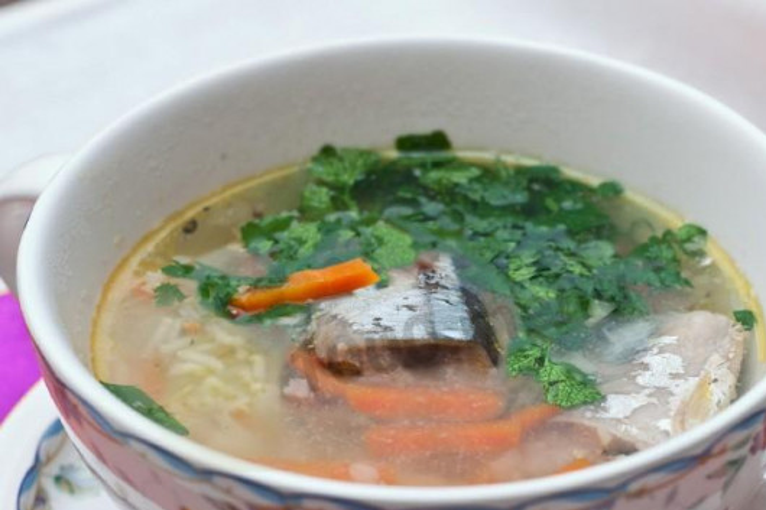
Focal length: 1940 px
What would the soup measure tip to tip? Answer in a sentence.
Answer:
It measures roughly 3.9 inches.
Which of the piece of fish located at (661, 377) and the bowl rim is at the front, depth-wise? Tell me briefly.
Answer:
Looks like the bowl rim.
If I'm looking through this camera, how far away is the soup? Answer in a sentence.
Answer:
It's roughly 11.0 inches from the lens.
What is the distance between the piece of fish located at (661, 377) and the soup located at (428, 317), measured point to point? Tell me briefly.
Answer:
Best guess: 1.4 inches.
